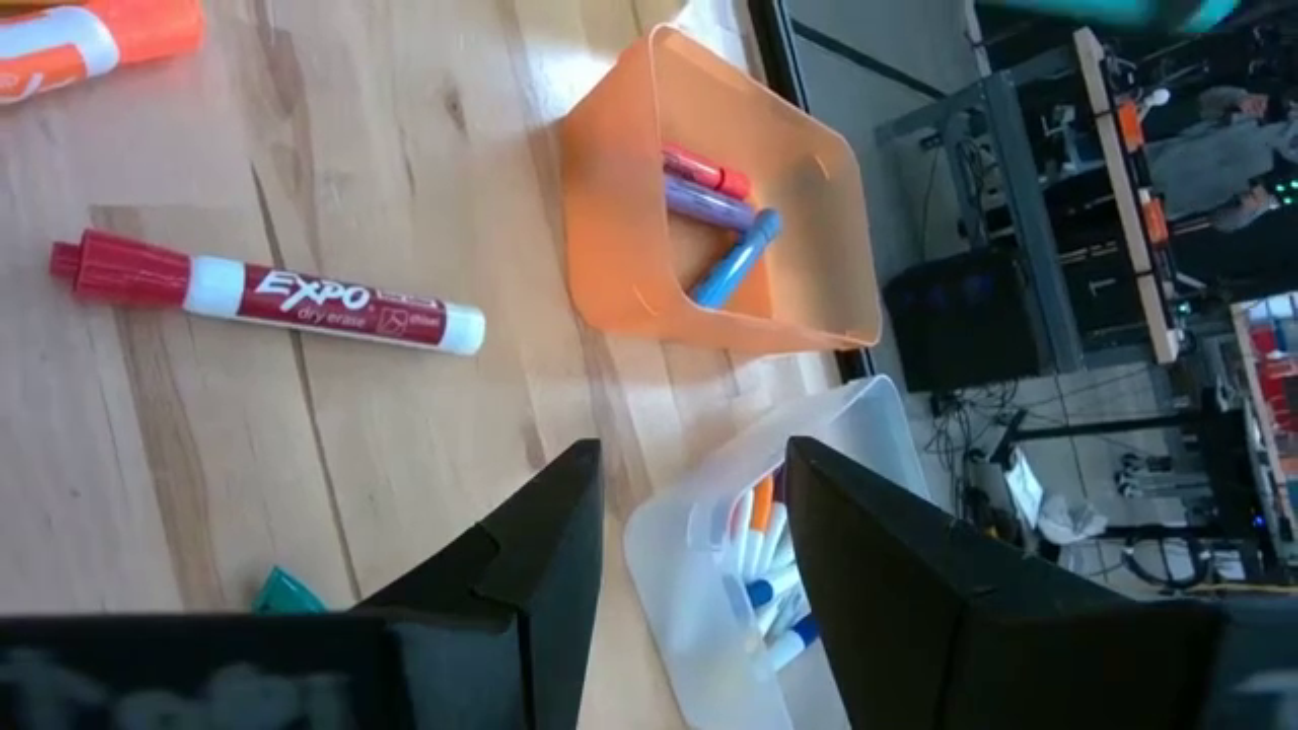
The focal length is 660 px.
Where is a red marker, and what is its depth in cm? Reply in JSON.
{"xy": [124, 272], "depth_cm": 16.8}
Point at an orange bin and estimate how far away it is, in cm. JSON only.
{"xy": [674, 94], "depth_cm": 31.8}
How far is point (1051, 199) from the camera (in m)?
2.482
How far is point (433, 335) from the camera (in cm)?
23.0
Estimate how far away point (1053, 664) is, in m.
0.050
